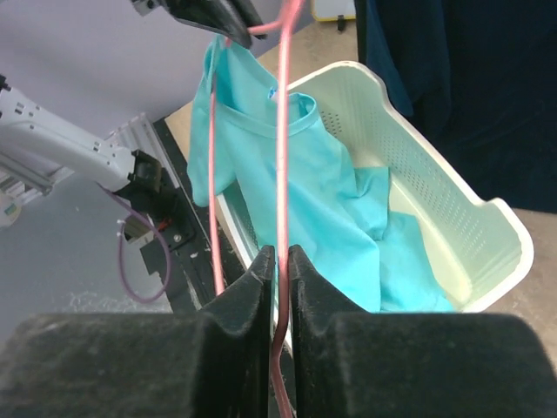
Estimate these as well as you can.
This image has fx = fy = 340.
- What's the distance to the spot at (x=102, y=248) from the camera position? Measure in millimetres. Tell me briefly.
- From the lens, the spot at (x=102, y=248) is about 708 mm away.
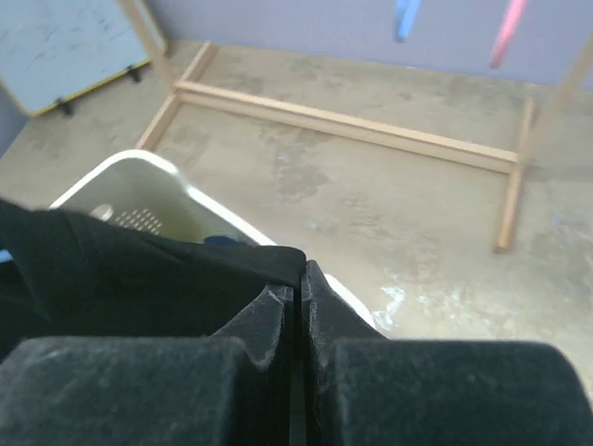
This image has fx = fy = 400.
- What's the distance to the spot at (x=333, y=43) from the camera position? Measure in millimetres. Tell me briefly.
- From the lens, the spot at (x=333, y=43) is about 737 mm away.
